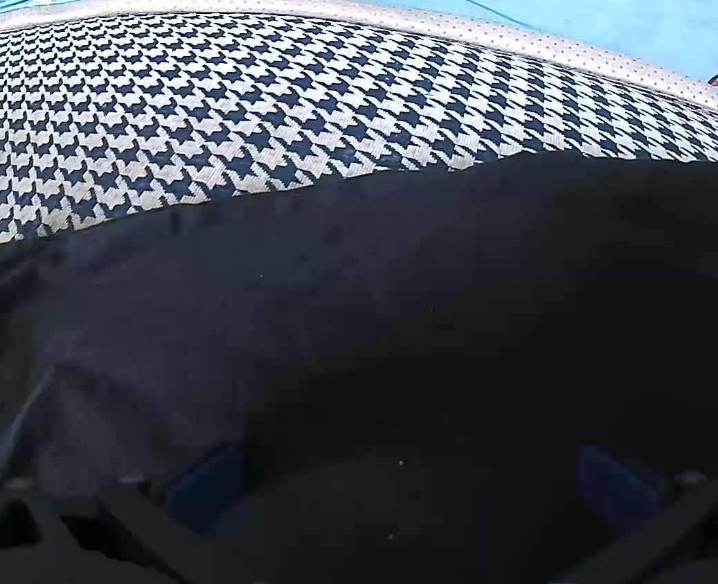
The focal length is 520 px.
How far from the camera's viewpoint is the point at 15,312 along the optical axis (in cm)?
18.2

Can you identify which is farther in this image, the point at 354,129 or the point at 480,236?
the point at 354,129

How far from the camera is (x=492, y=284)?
7.74 inches

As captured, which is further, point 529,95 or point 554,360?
point 529,95

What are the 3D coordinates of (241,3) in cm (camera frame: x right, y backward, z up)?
(-11.1, -40.6, 25.9)

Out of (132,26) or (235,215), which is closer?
(235,215)

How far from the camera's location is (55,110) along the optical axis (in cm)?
31.1

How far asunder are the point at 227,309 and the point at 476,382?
0.314 ft

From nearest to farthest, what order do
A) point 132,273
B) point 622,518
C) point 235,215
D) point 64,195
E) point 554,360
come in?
1. point 622,518
2. point 554,360
3. point 132,273
4. point 235,215
5. point 64,195

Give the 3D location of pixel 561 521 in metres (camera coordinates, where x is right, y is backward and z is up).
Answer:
(0.062, -0.139, -0.071)

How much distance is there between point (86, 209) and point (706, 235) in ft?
1.03

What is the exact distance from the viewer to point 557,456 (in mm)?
153

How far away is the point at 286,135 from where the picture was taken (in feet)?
0.93

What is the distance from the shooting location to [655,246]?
203mm

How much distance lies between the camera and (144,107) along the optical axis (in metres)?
0.30

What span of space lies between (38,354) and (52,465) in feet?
0.17

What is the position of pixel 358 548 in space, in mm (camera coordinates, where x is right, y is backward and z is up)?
(-1, -136, -74)

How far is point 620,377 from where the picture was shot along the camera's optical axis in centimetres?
16.9

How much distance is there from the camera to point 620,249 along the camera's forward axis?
0.20m

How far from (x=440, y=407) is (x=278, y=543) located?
0.224ft

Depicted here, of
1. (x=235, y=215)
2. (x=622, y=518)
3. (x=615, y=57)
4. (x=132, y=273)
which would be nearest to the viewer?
(x=622, y=518)

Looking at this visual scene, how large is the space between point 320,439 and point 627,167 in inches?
7.67

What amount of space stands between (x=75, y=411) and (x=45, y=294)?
0.06m
